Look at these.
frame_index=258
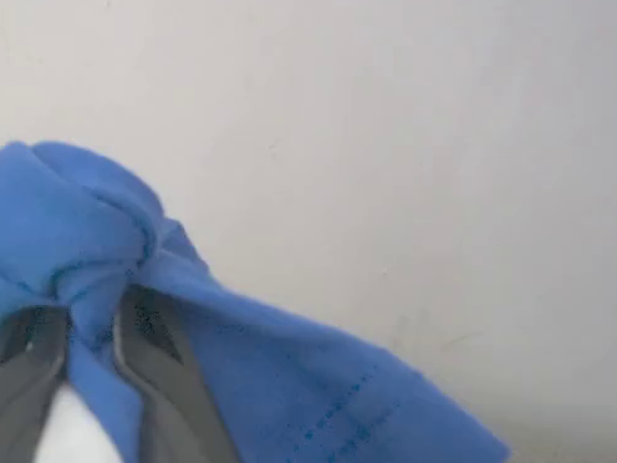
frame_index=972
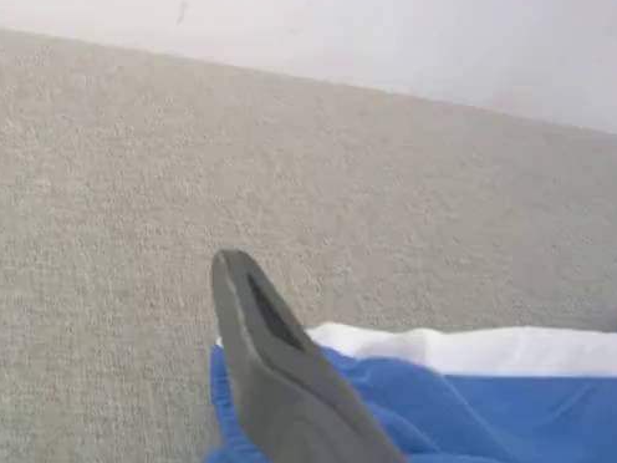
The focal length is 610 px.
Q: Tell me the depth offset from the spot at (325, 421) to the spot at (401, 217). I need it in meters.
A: 0.269
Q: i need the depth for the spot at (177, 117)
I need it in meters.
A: 0.347
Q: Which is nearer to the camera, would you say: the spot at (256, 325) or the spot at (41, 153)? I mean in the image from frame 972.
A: spot at (256, 325)
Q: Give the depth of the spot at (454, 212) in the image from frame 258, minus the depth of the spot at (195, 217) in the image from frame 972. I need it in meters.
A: 0.149
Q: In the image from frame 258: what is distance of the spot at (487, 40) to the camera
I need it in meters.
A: 0.368
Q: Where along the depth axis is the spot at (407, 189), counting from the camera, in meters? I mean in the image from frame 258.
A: 0.420
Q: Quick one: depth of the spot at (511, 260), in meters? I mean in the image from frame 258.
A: 0.445
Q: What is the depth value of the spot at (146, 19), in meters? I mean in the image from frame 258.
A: 0.364
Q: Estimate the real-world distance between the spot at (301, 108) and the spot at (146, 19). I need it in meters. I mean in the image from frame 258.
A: 0.111
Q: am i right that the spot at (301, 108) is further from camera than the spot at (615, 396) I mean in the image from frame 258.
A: no
